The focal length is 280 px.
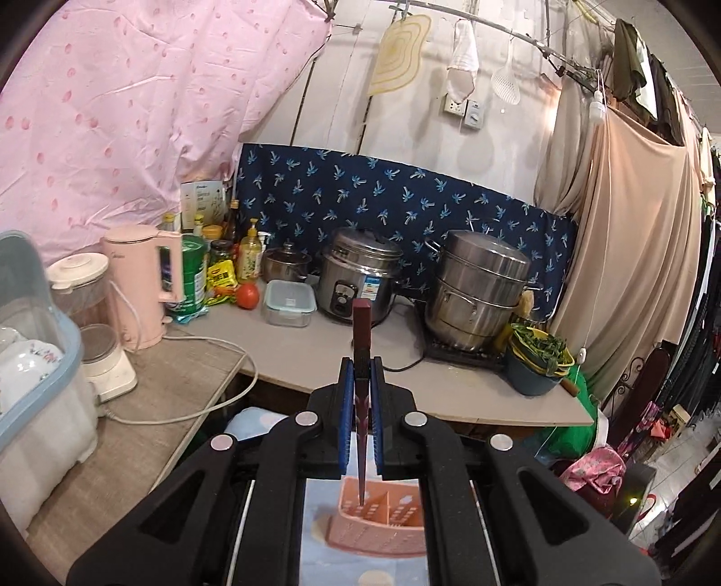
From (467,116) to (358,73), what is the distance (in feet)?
1.594

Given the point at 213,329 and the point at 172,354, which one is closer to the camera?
the point at 172,354

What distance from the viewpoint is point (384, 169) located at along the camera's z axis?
0.940 meters

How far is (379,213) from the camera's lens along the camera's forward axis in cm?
100.6

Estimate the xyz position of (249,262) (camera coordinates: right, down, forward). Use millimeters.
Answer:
(-383, -103, 895)

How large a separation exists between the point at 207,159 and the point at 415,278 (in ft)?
3.034

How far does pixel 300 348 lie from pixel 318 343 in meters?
0.060

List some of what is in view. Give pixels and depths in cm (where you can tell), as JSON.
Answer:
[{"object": "dish bin", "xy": [36, 370]}, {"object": "pink kettle", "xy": [144, 293], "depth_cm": 43.8}, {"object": "pink utensil basket", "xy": [383, 519], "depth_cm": 27.5}, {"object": "dark red chopstick", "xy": [361, 343]}]

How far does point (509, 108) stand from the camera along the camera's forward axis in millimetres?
895

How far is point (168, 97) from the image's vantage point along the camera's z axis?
17.73 inches

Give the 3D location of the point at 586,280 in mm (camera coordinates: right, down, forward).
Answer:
(916, -50, 856)

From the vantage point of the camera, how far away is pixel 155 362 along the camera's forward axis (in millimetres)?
441

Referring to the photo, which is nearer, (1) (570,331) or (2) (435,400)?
(2) (435,400)

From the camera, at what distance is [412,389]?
641mm

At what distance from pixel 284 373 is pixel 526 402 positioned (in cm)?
67.6

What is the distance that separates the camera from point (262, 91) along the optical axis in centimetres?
78.1

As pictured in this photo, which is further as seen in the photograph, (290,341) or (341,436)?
(290,341)

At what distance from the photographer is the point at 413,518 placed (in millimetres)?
299
